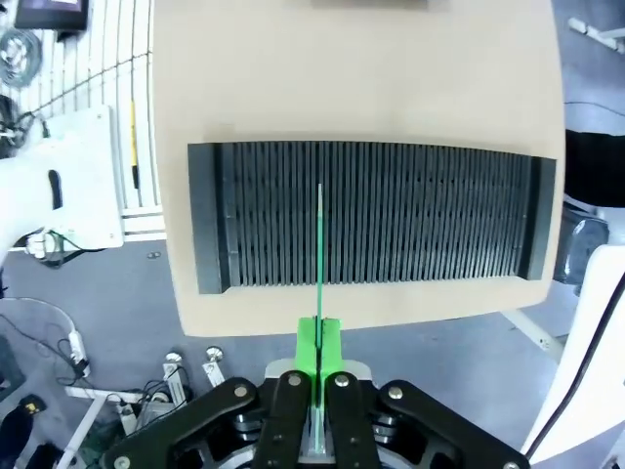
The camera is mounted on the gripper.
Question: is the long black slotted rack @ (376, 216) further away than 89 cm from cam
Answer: no

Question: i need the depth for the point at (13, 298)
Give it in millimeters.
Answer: 1340 mm from the camera.

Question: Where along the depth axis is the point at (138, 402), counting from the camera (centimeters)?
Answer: Around 152.0 cm.

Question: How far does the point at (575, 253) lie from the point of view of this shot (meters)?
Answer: Close to 1.044 m.

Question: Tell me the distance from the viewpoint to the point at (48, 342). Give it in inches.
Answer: 55.8 in.

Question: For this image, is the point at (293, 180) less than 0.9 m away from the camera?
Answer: yes

